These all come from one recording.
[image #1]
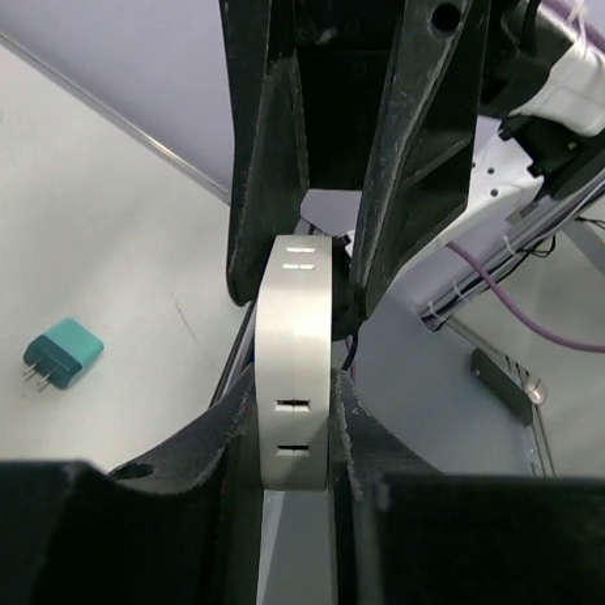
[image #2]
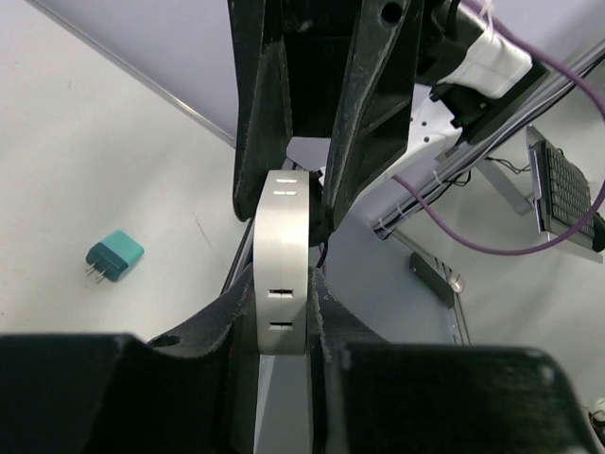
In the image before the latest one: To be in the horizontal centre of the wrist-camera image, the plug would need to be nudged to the right.
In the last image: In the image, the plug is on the left.
